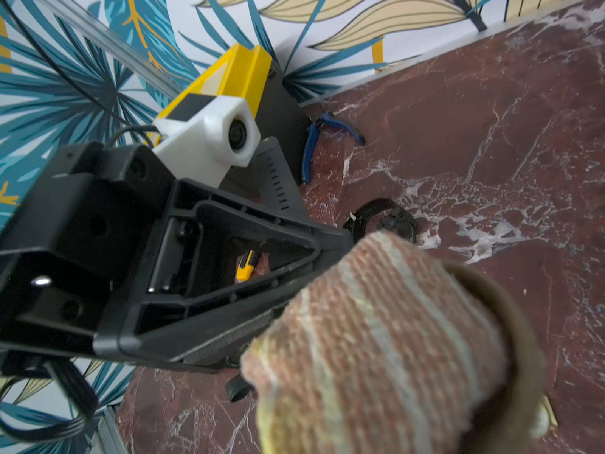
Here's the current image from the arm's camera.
**I need to know which of the spot at pixel (x=541, y=324) and the spot at pixel (x=267, y=211) is farther from the camera.**
spot at pixel (x=541, y=324)

**depth from camera for the spot at pixel (x=386, y=358)
Answer in inches.**
2.2

**How much further from the lens than the spot at pixel (x=195, y=342) is the spot at pixel (x=92, y=56) in inches?**
19.6

**Estimate depth: the spot at pixel (x=60, y=50). Answer in inches.**
21.8

